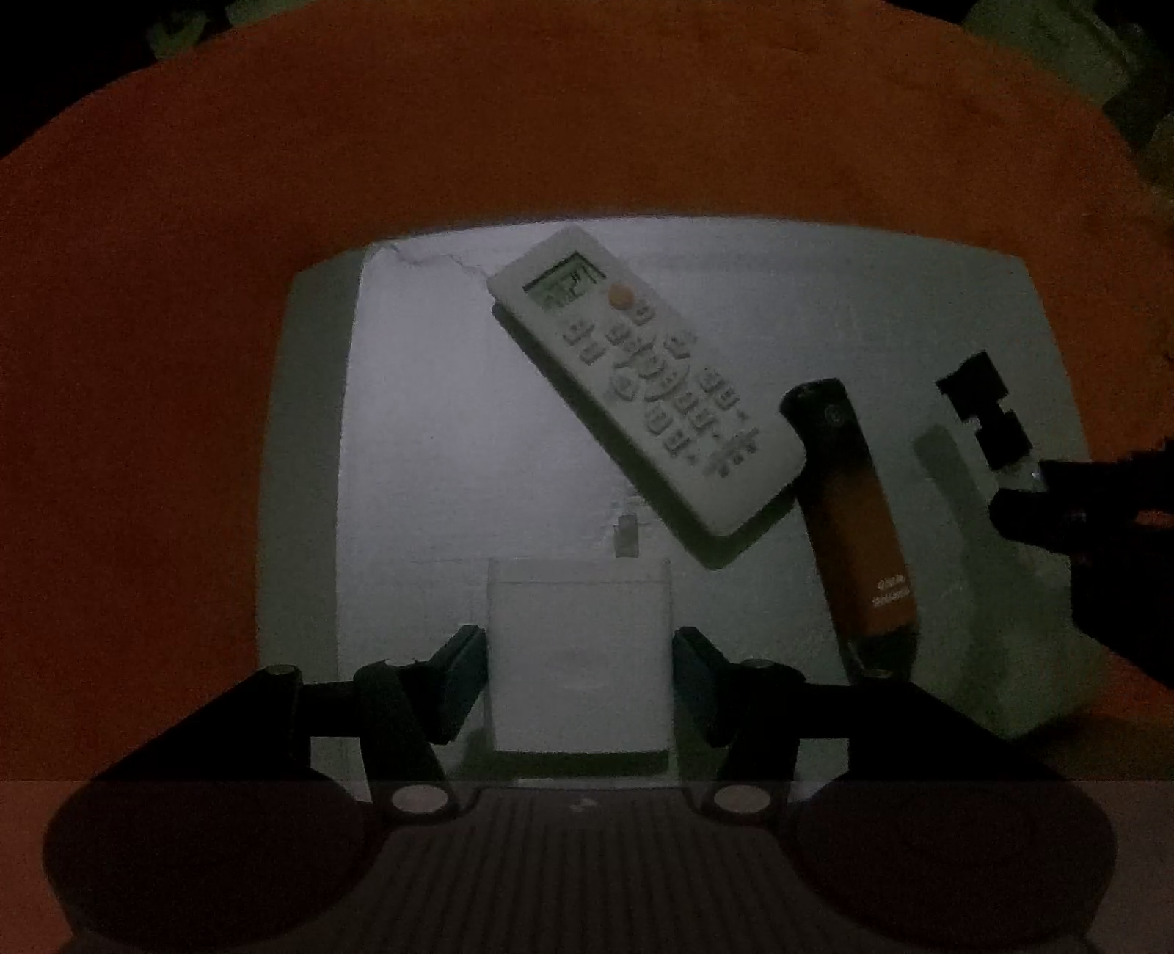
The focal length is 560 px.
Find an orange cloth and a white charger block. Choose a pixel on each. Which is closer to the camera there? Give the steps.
Orange cloth: pixel (588, 133), depth ~ 25.6 cm
White charger block: pixel (580, 654), depth ~ 14.0 cm
Depths: 14.0 < 25.6
Closer to the camera: white charger block
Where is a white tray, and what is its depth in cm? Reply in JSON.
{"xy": [412, 412], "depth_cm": 20.8}
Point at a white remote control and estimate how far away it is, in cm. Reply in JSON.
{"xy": [646, 375], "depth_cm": 18.4}
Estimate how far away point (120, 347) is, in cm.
22.3
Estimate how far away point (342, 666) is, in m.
0.19
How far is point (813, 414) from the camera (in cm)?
17.7
